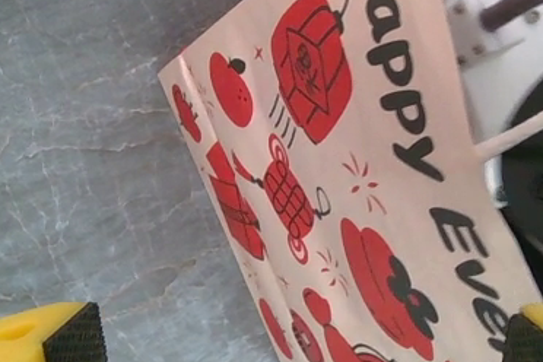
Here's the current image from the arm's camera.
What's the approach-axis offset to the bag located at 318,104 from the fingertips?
4.5 inches

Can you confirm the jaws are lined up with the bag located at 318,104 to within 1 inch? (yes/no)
yes

